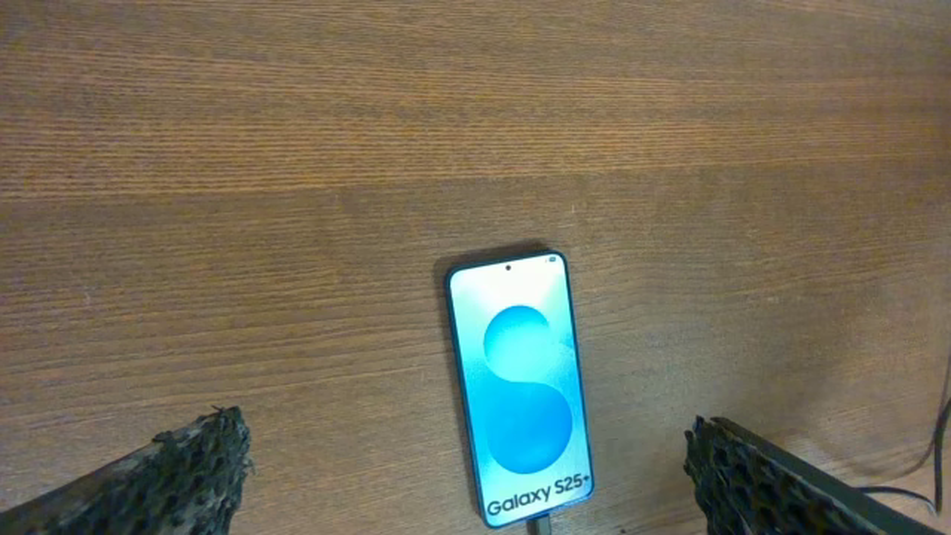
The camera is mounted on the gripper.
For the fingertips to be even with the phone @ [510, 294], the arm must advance 177 millimeters.
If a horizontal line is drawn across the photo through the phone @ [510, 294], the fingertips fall below it.
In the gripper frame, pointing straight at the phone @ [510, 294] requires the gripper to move down.
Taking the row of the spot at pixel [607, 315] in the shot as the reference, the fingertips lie below it.
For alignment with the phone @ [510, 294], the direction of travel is right.
